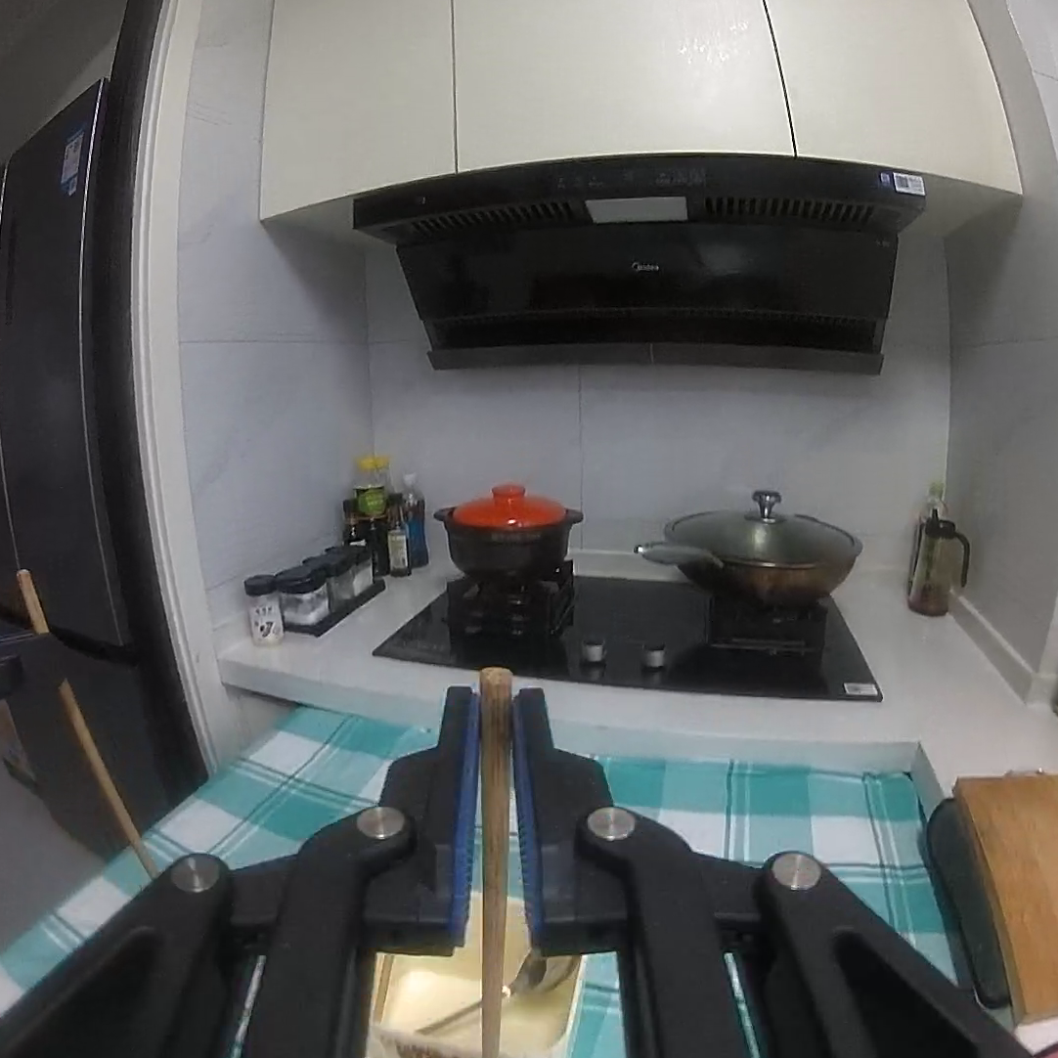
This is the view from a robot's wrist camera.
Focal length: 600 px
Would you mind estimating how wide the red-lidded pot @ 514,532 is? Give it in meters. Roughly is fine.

About 0.22 m.

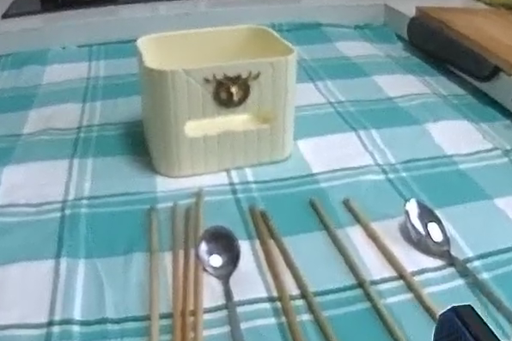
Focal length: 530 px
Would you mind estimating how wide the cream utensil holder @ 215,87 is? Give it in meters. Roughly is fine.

About 0.16 m.

